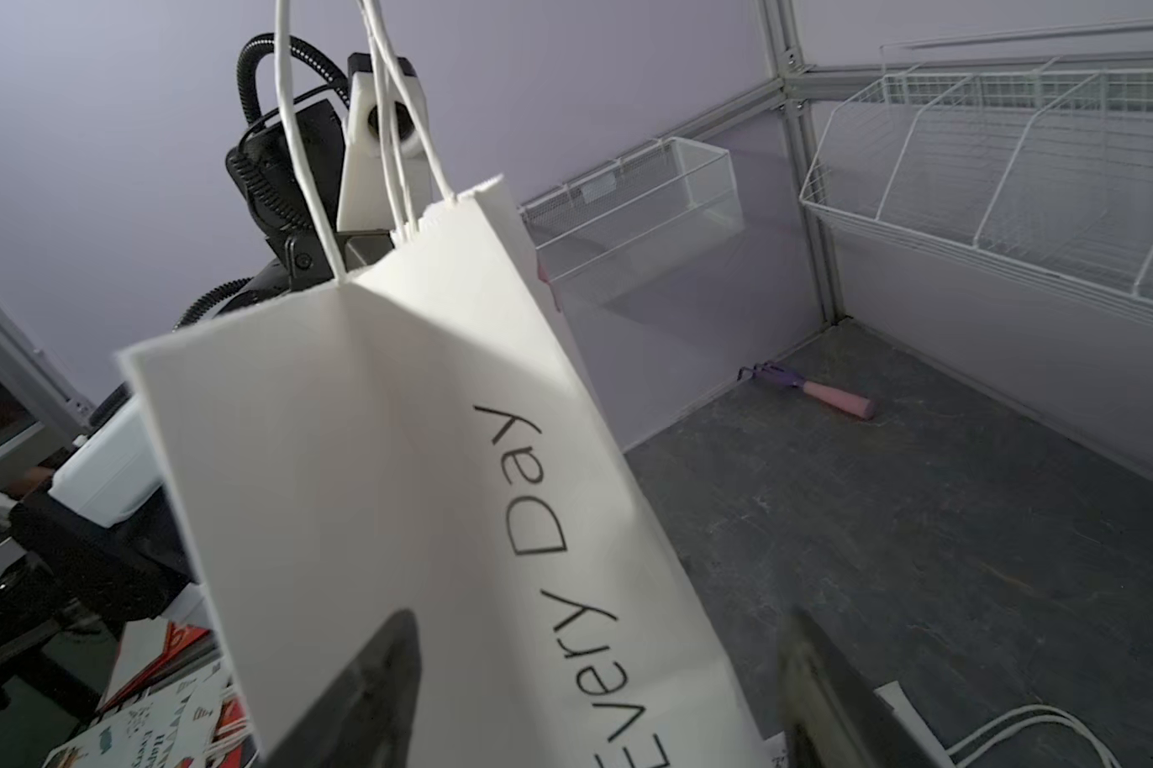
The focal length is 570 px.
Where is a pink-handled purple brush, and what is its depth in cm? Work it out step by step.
Location: (771, 372)
Endpoints: (748, 367), (875, 410)
Apparent size = √((875 - 748)² + (410 - 367)²) = 134 px
Real size ≈ 20.0 cm
Depth = focal length × real size / apparent size = 570 × 20.0 / 134 = 85.1 cm
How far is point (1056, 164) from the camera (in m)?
0.533
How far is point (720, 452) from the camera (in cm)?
82.1
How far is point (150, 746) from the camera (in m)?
0.753
